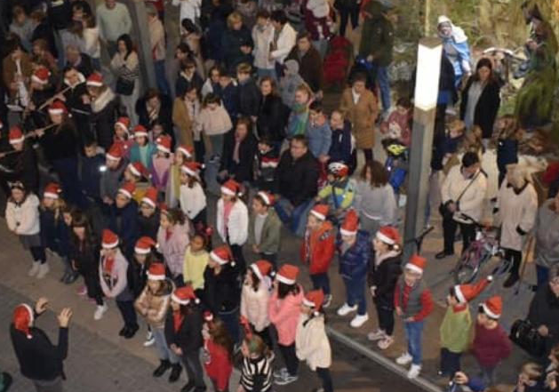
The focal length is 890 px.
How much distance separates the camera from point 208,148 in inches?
562

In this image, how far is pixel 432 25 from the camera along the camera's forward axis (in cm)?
1452

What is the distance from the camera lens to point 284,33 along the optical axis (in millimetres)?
13764

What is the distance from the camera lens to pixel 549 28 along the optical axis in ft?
43.8

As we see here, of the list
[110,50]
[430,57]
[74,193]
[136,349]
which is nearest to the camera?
[430,57]

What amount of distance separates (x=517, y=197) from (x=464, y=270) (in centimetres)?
126

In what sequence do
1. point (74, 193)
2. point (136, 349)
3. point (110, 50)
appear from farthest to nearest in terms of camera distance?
1. point (110, 50)
2. point (74, 193)
3. point (136, 349)

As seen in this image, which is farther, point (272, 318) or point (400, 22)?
point (400, 22)

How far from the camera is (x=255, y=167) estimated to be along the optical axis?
1270 cm

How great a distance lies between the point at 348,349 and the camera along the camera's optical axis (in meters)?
10.3

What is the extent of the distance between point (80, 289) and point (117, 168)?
170 centimetres

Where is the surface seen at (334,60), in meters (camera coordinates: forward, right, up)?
(14.28, 0.87, 2.13)

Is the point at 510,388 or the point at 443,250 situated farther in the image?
the point at 443,250

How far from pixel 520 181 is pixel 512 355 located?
6.33 feet

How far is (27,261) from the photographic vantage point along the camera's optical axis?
487 inches

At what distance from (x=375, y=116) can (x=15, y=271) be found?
5418 millimetres

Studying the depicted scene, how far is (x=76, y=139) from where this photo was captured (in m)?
12.4

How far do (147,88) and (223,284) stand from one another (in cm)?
504

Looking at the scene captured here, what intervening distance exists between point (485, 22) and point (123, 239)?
22.7 feet

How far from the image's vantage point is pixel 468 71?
13.8 meters

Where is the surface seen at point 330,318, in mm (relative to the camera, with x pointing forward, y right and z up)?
(10753, 613, -1488)

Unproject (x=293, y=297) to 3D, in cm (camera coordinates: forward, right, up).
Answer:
(899, 14, -103)

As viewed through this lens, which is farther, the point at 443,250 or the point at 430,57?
the point at 443,250
